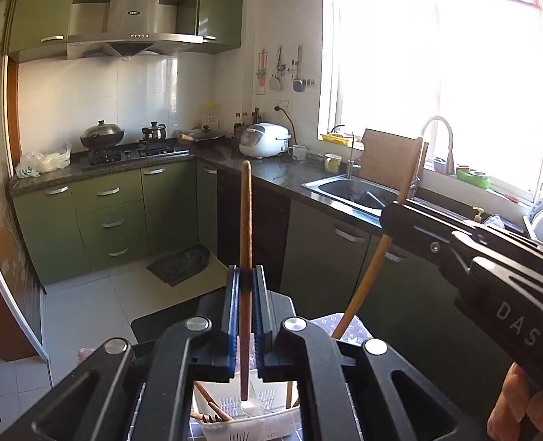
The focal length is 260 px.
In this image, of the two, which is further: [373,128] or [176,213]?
[176,213]

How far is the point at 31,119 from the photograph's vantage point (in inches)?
45.79

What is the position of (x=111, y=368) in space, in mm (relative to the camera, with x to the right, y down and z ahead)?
(-43, 42, 54)

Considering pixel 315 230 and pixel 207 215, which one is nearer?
pixel 315 230

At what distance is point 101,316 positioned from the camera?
49.47 inches

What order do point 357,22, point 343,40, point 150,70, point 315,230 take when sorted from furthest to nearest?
point 150,70 → point 343,40 → point 357,22 → point 315,230

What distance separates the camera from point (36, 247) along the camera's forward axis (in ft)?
3.693

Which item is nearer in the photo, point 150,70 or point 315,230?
point 315,230

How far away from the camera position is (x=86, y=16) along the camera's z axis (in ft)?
3.576

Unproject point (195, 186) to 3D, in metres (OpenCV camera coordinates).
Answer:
(-0.544, -0.248, 1.812)

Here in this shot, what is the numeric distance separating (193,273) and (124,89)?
154.8 cm

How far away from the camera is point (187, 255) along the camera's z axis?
193.8 cm

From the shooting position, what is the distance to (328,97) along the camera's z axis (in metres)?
1.542

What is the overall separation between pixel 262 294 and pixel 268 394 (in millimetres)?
276

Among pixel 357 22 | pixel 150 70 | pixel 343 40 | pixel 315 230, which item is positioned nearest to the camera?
pixel 315 230

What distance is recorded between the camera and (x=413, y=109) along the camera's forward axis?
46.97 inches

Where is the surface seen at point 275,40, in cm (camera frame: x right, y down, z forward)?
(6.3, -133.4, 160.2)

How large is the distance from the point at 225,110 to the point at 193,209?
0.913m

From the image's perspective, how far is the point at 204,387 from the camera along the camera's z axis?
252 millimetres

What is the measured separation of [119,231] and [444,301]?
180.9cm

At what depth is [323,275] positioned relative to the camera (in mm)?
1112

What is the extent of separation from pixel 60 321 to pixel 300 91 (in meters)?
2.191

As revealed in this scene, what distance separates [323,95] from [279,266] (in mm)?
1101
